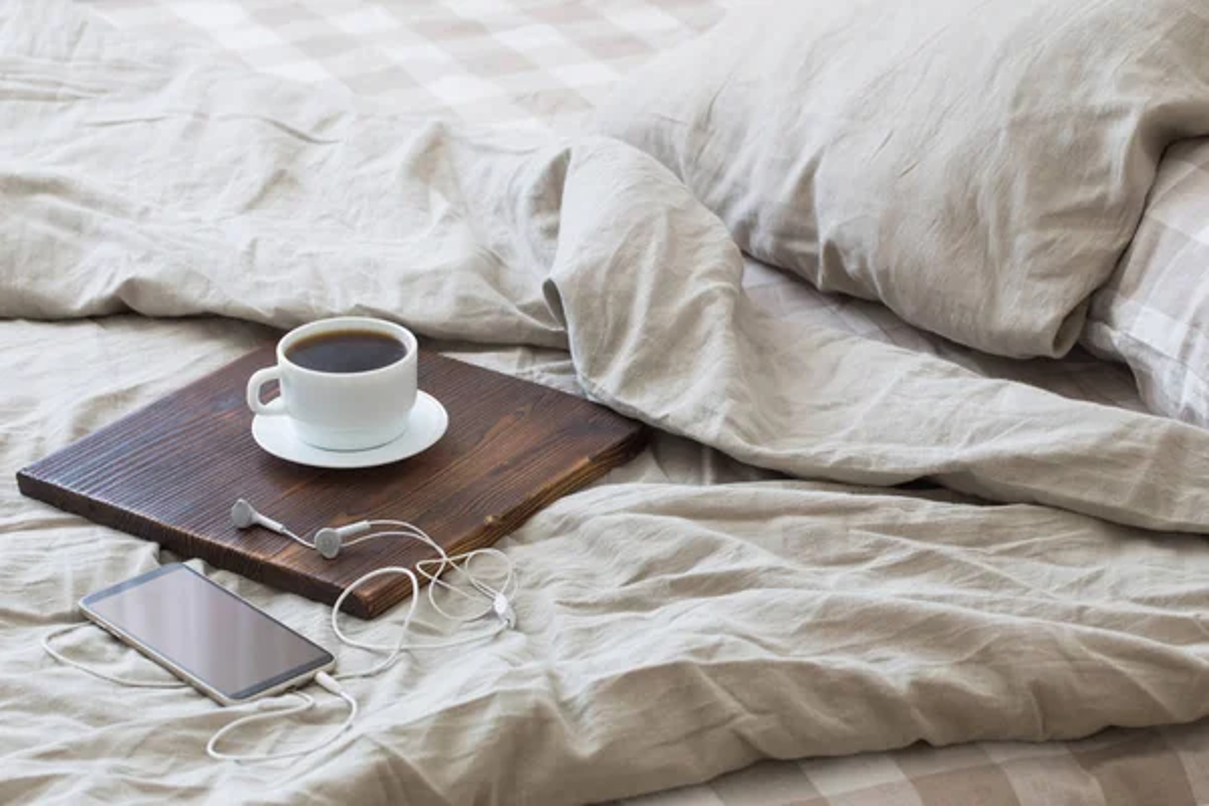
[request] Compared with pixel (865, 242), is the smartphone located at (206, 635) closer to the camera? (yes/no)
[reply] yes
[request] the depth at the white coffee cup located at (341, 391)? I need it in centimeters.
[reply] From the lens, the white coffee cup located at (341, 391) is about 156.2 centimeters away.
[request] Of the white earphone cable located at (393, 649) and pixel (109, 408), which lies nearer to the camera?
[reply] Of the white earphone cable located at (393, 649) and pixel (109, 408), nearest the camera position is the white earphone cable located at (393, 649).
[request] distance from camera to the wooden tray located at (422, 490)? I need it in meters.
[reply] Seen from the camera, the wooden tray located at (422, 490) lies at a depth of 1.574 meters.
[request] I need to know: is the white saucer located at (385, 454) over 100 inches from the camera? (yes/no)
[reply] no
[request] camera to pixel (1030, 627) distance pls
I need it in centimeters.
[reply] From the lens, pixel (1030, 627) is about 140.7 centimeters away.
